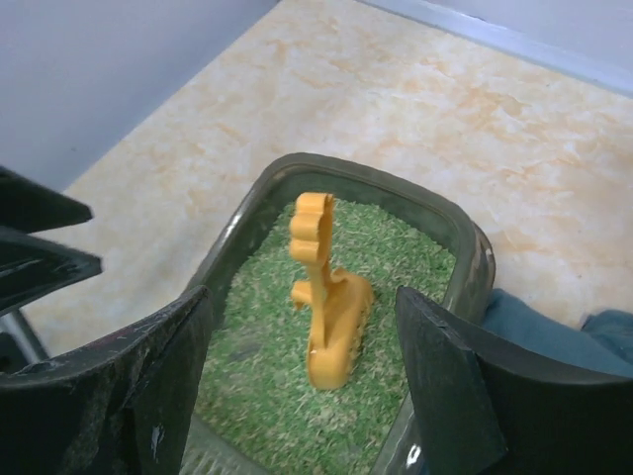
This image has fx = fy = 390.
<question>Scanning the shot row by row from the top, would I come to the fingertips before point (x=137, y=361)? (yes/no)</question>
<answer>Yes</answer>
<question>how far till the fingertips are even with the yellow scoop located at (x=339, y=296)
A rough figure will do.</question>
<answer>8 cm</answer>
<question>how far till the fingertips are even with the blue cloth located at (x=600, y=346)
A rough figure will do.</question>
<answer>5 cm</answer>
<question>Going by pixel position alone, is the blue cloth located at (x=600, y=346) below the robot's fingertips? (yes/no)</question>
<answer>Yes</answer>
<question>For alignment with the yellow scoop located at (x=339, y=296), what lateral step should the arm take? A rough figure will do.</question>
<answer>2 cm right</answer>
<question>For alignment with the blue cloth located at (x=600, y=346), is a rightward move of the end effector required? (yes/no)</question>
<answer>Yes</answer>
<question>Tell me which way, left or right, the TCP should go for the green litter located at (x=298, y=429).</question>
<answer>Left</answer>
